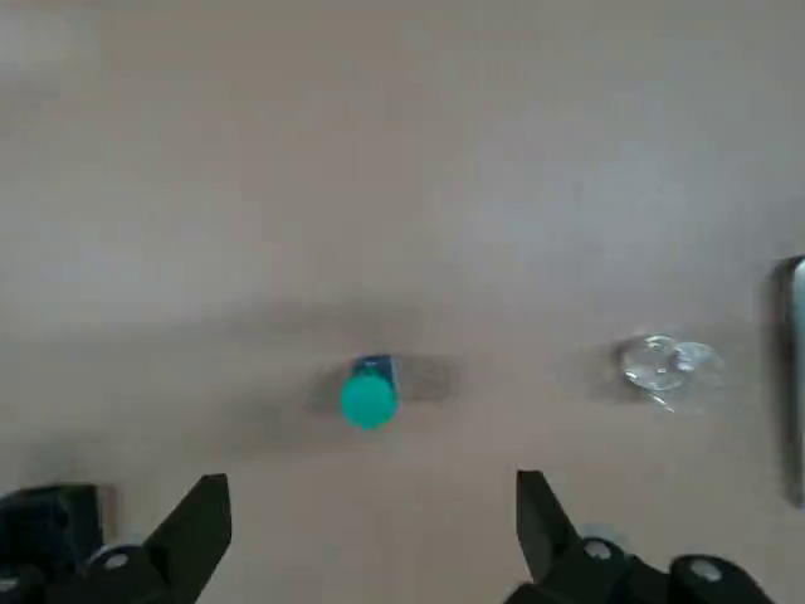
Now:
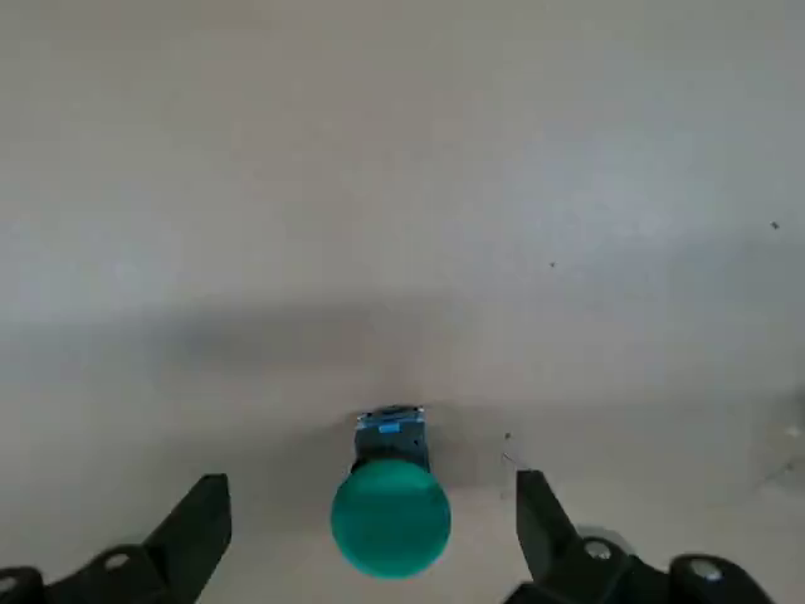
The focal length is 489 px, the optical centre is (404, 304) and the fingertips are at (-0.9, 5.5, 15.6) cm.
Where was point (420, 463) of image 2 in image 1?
[387, 380]
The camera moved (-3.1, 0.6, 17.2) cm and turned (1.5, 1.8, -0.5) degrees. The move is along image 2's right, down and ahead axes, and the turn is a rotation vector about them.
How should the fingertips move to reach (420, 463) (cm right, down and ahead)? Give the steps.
Same point in image 1: (387, 380)
Lens distortion: small
Corrected for the turn = (387, 380) rotated by (-1.5, -1.8, 0.5) degrees = (371, 393)
Shift in y = 393 - 463 = -70 px
Pixels from centre = 393 - 304 = 89 px
Depth = (focal length * move down - pixels from centre * move ahead) / shift = (489 * 0.6 - 89 * 17.2) / (-70) = (293.4 - 1530.8) / (-70) = -1237.4 / (-70) = 17.7 cm
Right of the camera = (x - centre x) * depth / focal length = (420 - 404) * 17.7 / 489 = 0.6 cm
Down from the camera = (y - centre y) * depth / focal length = (463 - 304) * 17.7 / 489 = 5.8 cm
Offset = (right, down, depth) - fingertips = (0.6, 5.8, 17.7) - (-0.9, 5.5, 15.6) = (1.5, 0.3, 2.1) cm
Between the fingers? no
